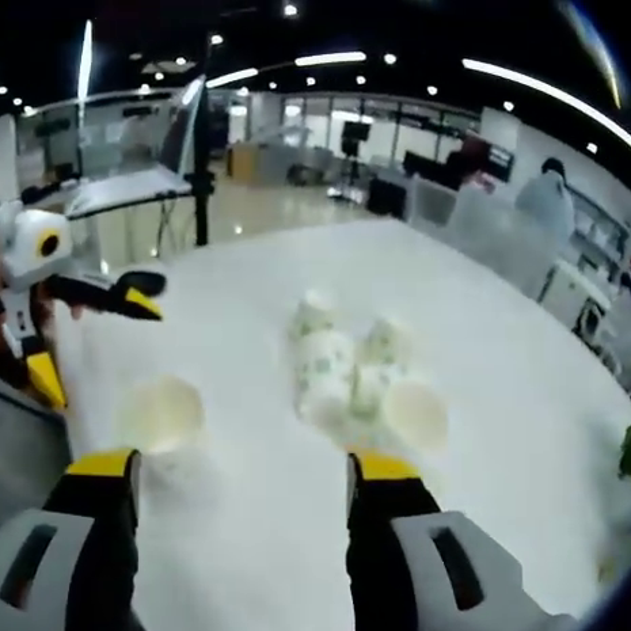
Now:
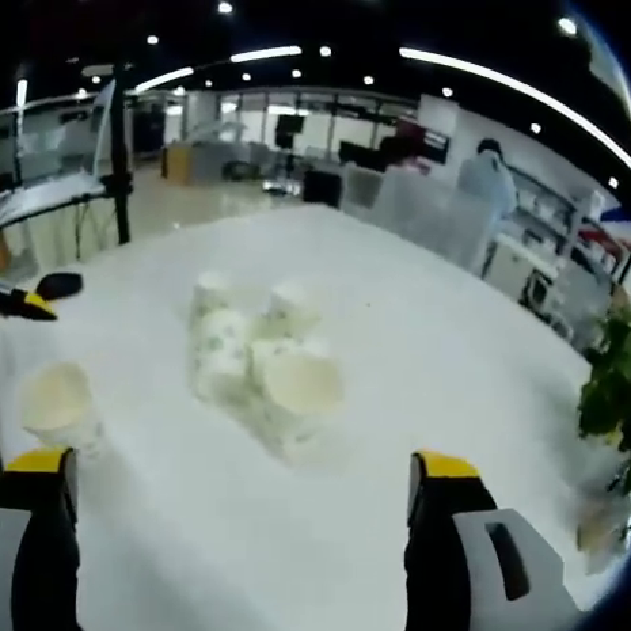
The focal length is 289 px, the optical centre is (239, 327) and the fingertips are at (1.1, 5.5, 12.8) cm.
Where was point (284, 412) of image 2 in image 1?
[398, 443]
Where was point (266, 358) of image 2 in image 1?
[377, 386]
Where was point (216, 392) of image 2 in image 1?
[320, 415]
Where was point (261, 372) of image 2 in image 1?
[374, 400]
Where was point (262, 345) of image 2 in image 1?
[368, 370]
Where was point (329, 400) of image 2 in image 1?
[438, 434]
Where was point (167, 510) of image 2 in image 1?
[267, 535]
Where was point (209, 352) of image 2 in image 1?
[317, 373]
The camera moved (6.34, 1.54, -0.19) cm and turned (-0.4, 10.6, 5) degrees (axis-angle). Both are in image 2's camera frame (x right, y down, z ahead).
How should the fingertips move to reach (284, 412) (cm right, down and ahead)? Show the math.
In image 1: (398, 443)
Lens distortion: too large to triangulate
Depth ≈ 21.9 cm
Right of the camera ≈ 3.6 cm
Down from the camera ≈ 6.7 cm
Offset = (right, down, depth) - fingertips = (3.6, 6.7, 21.9) - (1.1, 5.5, 12.8) = (2.5, 1.2, 9.1) cm
Is that point where the fingertips would close? no
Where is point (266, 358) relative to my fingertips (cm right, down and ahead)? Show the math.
In image 1: (377, 386)
Lens distortion: too large to triangulate
Depth ≈ 29.7 cm
Right of the camera ≈ 2.9 cm
Down from the camera ≈ 3.3 cm
Offset = (right, down, depth) - fingertips = (2.9, 3.3, 29.7) - (1.1, 5.5, 12.8) = (1.8, -2.2, 16.9) cm
Is that point where the fingertips would close? no
